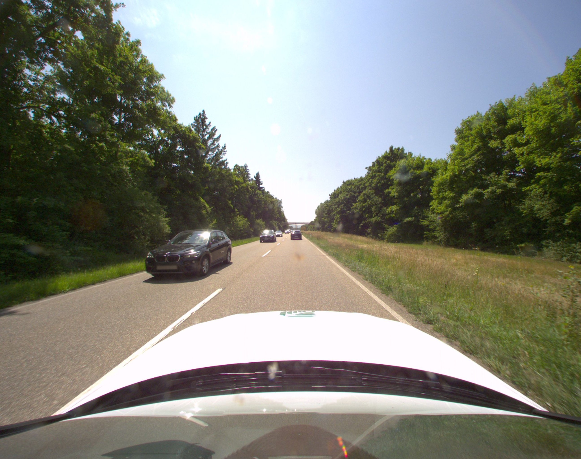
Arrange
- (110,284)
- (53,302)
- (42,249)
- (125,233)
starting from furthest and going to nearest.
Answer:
(125,233)
(42,249)
(110,284)
(53,302)

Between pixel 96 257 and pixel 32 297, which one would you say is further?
pixel 96 257

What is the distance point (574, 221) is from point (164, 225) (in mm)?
26723

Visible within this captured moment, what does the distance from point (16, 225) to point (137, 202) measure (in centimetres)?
650

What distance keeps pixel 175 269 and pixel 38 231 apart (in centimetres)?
515

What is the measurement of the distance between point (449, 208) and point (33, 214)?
28462mm

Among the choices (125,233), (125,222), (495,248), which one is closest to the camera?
(125,233)

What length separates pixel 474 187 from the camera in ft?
66.0

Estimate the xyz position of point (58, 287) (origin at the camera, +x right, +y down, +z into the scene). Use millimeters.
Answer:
(-6075, 1497, 5588)

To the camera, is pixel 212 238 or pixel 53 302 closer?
pixel 53 302

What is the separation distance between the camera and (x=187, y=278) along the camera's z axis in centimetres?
711

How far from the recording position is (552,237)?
1512cm

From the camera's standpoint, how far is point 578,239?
44.8 feet

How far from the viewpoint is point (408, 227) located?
33.1 metres

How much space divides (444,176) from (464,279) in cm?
2147

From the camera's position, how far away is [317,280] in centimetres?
664

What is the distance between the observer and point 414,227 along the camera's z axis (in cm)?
3161

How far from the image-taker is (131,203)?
1389cm

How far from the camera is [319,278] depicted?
21.9 feet

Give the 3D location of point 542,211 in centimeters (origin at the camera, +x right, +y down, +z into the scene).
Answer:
(1577, -103, 1384)

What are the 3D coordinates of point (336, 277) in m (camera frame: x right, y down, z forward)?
(1.32, 1.53, 6.85)

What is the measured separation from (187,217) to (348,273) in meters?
17.4

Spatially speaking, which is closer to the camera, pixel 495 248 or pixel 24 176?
pixel 24 176
